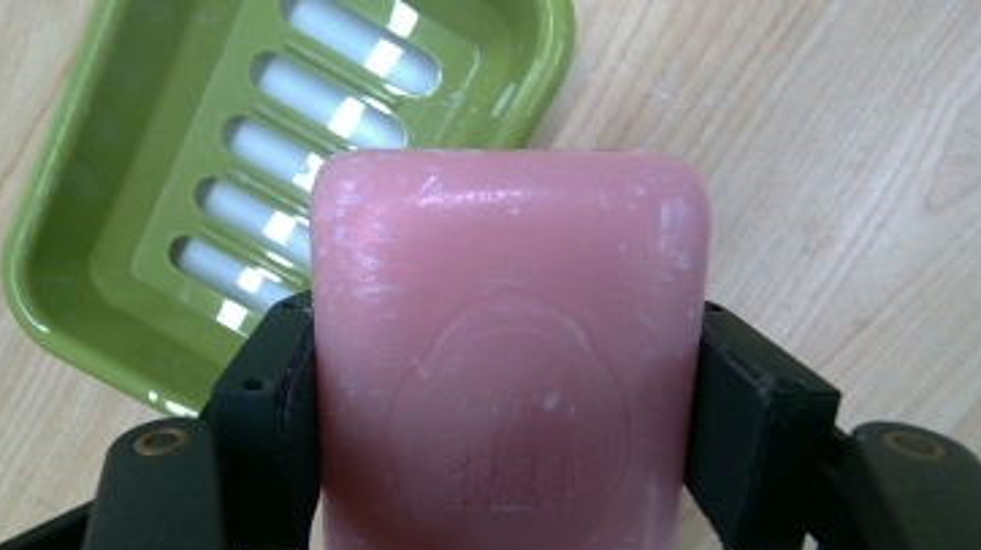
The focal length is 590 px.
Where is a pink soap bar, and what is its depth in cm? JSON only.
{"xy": [510, 261], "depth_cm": 7.2}
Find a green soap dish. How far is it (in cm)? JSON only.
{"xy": [223, 90], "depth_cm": 14.8}
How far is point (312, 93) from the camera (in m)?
0.148
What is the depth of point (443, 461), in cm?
7.8
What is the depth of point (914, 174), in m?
0.150
